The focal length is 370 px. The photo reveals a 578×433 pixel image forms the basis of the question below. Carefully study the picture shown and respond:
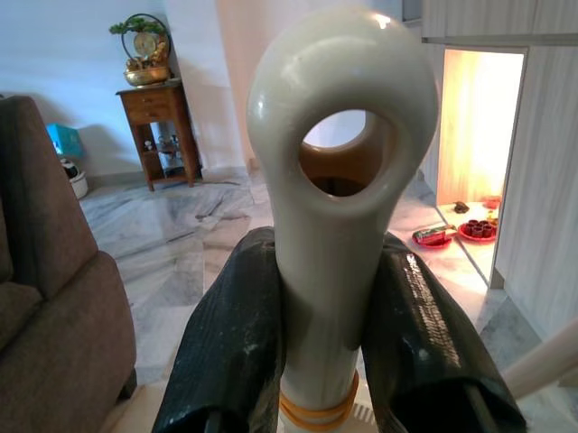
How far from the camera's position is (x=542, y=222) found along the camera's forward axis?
0.92 m

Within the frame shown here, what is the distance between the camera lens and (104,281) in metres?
0.86

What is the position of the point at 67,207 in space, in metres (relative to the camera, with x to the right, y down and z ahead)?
(-0.496, -0.018, 0.813)

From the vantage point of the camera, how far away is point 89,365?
0.80m

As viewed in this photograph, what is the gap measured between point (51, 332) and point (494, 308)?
1193mm

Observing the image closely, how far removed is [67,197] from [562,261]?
113.2 centimetres

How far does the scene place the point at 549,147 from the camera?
868 mm

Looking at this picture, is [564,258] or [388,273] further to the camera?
[564,258]

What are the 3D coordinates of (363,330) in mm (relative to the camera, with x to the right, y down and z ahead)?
(16, 26, 83)

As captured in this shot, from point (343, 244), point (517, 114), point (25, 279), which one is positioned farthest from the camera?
point (517, 114)

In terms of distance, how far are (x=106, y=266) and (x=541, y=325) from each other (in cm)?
110.6

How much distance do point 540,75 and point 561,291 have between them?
52.0 cm

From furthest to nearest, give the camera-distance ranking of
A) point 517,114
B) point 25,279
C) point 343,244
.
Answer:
point 517,114 > point 25,279 > point 343,244

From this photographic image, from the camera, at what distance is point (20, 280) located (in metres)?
0.74

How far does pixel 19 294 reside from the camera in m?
0.72

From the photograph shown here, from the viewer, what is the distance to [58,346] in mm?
746

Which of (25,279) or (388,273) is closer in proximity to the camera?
(388,273)

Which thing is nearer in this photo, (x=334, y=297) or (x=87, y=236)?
(x=334, y=297)

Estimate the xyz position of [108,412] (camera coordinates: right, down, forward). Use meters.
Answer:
(-0.442, 0.479, 0.889)

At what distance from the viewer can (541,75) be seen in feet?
2.91

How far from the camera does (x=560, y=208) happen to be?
0.84 meters

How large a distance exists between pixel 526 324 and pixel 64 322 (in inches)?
47.41

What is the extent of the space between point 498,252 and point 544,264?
25.5 centimetres
